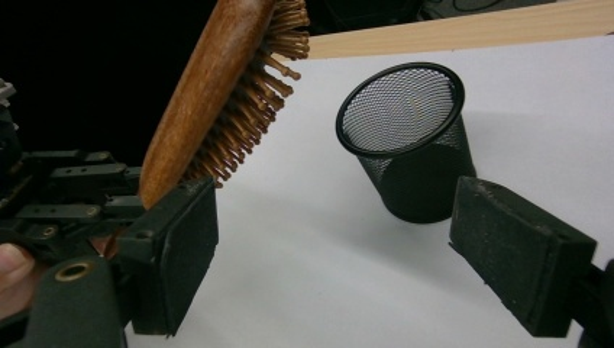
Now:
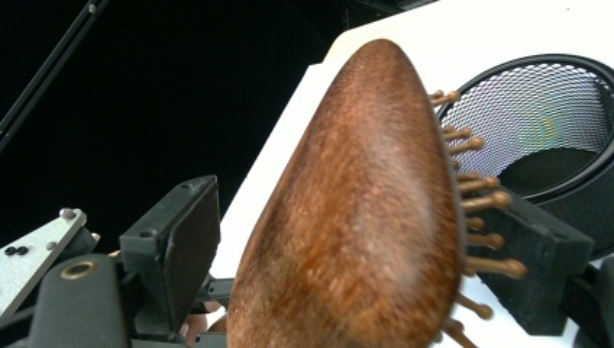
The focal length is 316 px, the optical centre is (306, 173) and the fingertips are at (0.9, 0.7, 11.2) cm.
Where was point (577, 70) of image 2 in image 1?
[439, 75]
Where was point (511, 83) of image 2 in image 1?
[399, 79]
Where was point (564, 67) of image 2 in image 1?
[432, 72]
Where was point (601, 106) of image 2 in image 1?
[451, 101]
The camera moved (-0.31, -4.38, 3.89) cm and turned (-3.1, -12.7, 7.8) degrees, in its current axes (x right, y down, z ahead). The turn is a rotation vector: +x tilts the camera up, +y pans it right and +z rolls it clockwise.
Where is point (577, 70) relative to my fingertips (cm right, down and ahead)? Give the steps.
Same point in image 1: (439, 75)
Lens distortion: small
Without the rotation = (439, 75) rotated by (3.1, 12.7, -7.8) degrees = (517, 17)
Disparity in x = 517 - 577 = -60 px
Pixels from centre = 517 - 306 = 211 px
Depth = (focal length * move right - pixels from centre * move ahead) / disparity = (316 * (-0.31) - 211 * 3.89) / (-60) = (-97.96 - 820.79) / (-60) = -918.75 / (-60) = 15.3 cm
Right of the camera = (x - centre x) * depth / focal length = (577 - 306) * 15.3 / 316 = 13.1 cm
Down from the camera = (y - centre y) * depth / focal length = (70 - 173) * 15.3 / 316 = -5.0 cm
From the fingertips = (right, down, depth) - fingertips = (13.1, -5.0, 15.3) - (0.9, 0.7, 11.2) = (12.2, -5.7, 4.1) cm
Between the fingers? no
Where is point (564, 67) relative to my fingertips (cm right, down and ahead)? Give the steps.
Same point in image 1: (432, 72)
Lens distortion: small
Without the rotation = (432, 72) rotated by (3.1, 12.7, -7.8) degrees = (507, 15)
Disparity in x = 507 - 564 = -57 px
Pixels from centre = 507 - 306 = 201 px
Depth = (focal length * move right - pixels from centre * move ahead) / disparity = (316 * (-0.31) - 201 * 3.89) / (-57) = (-97.96 - 781.89) / (-57) = -879.85 / (-57) = 15.4 cm
Right of the camera = (x - centre x) * depth / focal length = (564 - 306) * 15.4 / 316 = 12.6 cm
Down from the camera = (y - centre y) * depth / focal length = (67 - 173) * 15.4 / 316 = -5.2 cm
From the fingertips = (right, down, depth) - fingertips = (12.6, -5.2, 15.4) - (0.9, 0.7, 11.2) = (11.7, -5.9, 4.2) cm
Between the fingers? no
